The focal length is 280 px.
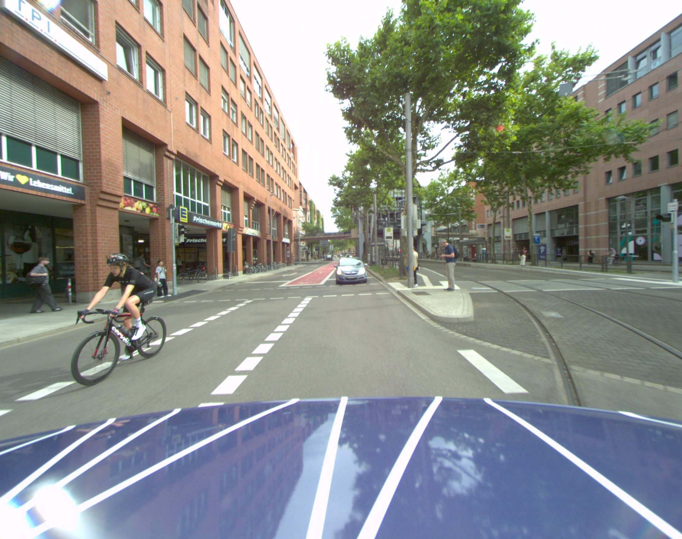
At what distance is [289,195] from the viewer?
4346cm

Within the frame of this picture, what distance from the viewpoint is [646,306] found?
767cm

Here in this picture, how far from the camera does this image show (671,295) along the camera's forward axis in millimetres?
9550

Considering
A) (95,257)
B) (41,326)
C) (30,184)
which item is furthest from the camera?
(95,257)

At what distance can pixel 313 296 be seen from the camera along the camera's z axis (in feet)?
38.9

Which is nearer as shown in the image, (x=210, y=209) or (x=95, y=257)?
(x=95, y=257)

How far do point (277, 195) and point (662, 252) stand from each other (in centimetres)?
3926

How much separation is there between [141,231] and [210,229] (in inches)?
191

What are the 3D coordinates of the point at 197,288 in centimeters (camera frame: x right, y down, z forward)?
(-825, 104, 1611)

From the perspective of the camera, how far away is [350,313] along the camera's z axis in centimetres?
831

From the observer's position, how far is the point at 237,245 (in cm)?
2357

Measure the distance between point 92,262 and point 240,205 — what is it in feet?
46.3

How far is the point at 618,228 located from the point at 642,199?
15.8 ft

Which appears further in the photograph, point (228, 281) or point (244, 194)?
point (244, 194)

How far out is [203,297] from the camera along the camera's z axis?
1334 cm

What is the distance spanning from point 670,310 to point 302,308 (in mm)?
10036

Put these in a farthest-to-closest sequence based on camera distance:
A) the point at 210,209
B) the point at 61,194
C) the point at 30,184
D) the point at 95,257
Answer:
1. the point at 210,209
2. the point at 95,257
3. the point at 61,194
4. the point at 30,184

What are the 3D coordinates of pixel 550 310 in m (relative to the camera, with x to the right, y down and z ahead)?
(5.80, 1.13, 7.68)

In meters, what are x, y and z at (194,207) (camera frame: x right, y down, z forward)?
(-9.39, -3.94, 17.76)

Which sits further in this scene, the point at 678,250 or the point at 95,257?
the point at 678,250

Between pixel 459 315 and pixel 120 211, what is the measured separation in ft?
44.9

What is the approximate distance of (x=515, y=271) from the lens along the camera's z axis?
830 inches

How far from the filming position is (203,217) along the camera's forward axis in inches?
708
